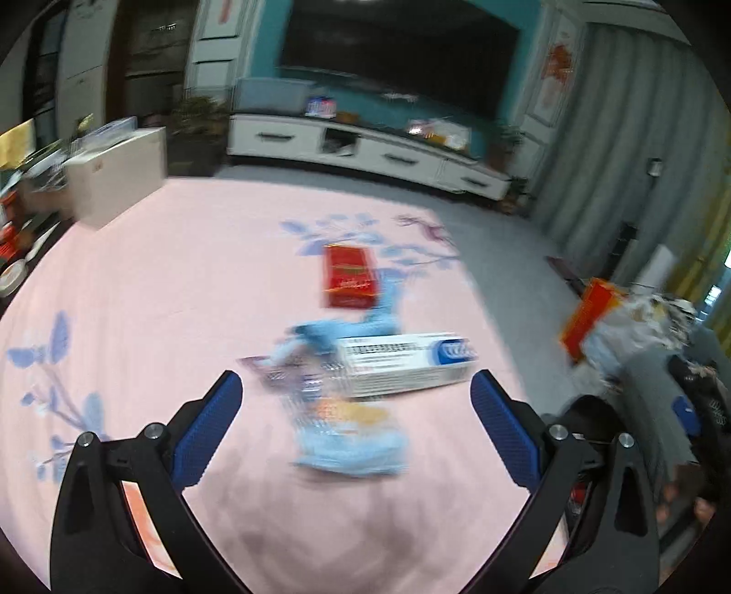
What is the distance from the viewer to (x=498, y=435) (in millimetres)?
79

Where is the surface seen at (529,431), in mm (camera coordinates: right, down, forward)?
(53, 41, 66)

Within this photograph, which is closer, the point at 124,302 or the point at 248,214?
the point at 124,302

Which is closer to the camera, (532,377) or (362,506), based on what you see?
(362,506)

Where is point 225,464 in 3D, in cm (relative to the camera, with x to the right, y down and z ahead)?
(-9.0, 11.8, 15.3)

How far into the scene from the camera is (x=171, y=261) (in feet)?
0.931

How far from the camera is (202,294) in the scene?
0.851 ft

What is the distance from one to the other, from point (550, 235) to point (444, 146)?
1.264 m

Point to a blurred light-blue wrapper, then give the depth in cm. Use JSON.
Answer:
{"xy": [349, 439], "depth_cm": 16.5}

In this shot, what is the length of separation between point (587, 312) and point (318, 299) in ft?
3.826

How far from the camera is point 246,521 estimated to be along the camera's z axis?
0.415 ft

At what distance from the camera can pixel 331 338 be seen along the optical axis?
0.227 m

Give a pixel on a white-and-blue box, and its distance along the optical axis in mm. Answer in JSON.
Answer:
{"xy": [404, 363], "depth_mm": 222}

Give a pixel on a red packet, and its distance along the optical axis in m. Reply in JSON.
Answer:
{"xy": [349, 277], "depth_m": 0.299}

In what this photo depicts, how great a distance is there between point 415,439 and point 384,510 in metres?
0.066

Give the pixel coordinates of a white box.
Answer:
(114, 183)

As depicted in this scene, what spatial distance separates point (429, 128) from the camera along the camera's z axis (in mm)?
1788

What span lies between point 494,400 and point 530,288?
4.906 feet

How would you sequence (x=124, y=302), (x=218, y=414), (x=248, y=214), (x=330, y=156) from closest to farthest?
(x=218, y=414)
(x=124, y=302)
(x=248, y=214)
(x=330, y=156)

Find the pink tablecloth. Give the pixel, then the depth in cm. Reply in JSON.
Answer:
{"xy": [160, 283], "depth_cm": 25.3}

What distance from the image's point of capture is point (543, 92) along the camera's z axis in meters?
1.504

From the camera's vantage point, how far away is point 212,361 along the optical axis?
21.0cm
